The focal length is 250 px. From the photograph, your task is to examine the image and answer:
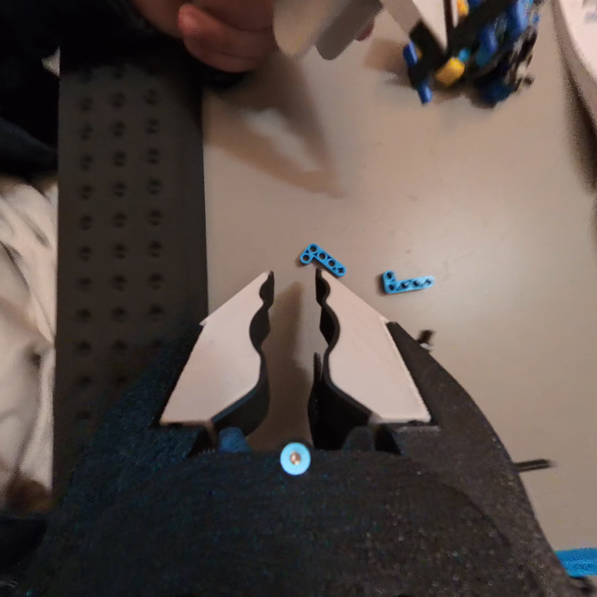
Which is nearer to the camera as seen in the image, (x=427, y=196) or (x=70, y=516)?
(x=70, y=516)

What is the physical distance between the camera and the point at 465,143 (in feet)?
0.588

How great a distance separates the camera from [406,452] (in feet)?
0.184

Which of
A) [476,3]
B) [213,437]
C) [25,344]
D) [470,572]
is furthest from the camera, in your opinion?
[25,344]

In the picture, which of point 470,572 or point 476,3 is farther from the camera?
point 476,3

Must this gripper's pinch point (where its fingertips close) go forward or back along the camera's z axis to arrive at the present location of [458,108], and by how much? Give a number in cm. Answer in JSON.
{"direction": "forward", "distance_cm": 2.9}

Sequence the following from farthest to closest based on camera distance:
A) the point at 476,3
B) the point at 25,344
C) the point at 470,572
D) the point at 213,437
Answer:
the point at 25,344 > the point at 476,3 > the point at 213,437 > the point at 470,572

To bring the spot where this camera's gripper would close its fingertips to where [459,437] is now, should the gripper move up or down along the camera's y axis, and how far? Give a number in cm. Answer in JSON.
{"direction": "down", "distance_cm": 4.8}

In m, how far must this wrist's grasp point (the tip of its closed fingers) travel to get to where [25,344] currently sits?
0.228

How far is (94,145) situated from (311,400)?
0.754 ft

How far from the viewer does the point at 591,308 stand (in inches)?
6.59

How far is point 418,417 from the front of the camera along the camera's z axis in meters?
0.063

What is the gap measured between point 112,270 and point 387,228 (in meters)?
0.189

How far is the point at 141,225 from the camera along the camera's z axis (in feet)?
0.546

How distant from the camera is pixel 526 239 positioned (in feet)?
0.566

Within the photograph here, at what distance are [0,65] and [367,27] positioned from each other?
0.254m

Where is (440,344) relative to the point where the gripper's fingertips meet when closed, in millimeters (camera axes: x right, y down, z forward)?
(98, 47, 19)

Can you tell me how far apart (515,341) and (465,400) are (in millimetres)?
144

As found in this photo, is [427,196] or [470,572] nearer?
[470,572]

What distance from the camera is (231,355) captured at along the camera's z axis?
0.081 meters

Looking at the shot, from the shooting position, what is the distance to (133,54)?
174 millimetres

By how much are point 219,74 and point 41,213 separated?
0.661ft

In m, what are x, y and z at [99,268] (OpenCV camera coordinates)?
(-0.132, -0.020, 0.165)

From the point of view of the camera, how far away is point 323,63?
0.189 metres

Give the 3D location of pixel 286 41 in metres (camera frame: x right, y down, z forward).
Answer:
(-0.006, -0.125, 0.122)

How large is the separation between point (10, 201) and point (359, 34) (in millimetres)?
314

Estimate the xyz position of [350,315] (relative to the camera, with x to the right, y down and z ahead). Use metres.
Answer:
(0.020, 0.007, 0.098)
